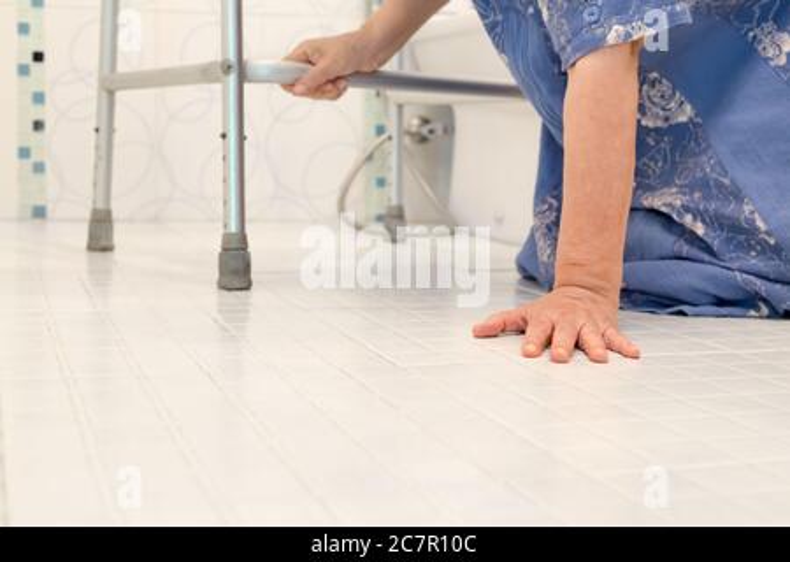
Compute the depth of the gray rubber tip on walker leg near x=236, y=264 in camera coordinates.
Answer:
1.77 m.
What distance is the surface at x=543, y=357 from the camera at?
Answer:
1.47 m.
Please tell me the depth of the surface at x=39, y=434 as seen from the camera.
Answer:
1.24 m.
From the camera, how far is the surface at x=580, y=434?
Answer:
1.26 m.
Give the depth of the surface at x=596, y=452 relative to the camera.
Answer:
1.23 m.
